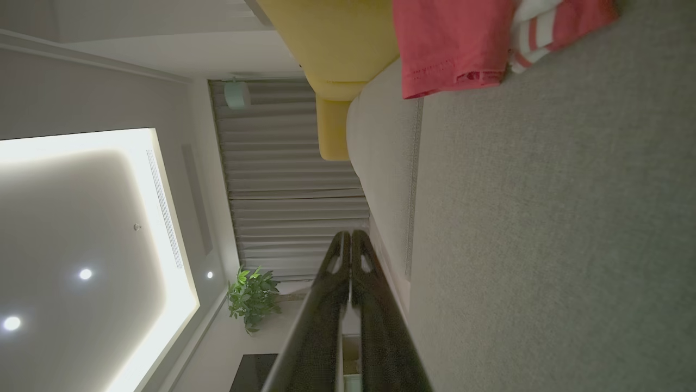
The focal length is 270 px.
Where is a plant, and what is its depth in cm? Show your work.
Position in the image: (252, 293)
Edge pixels: (227, 303), (275, 298)
Size in pixels = √((275 - 227)² + (303 - 298)²) = 48 px
Actual size ≈ 59.5 cm
Distance = focal length · actual size / size in pixels = 270 · 59.5 / 48 = 334.7 cm
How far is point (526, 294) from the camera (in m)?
0.16
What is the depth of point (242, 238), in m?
4.00
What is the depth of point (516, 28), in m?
0.13
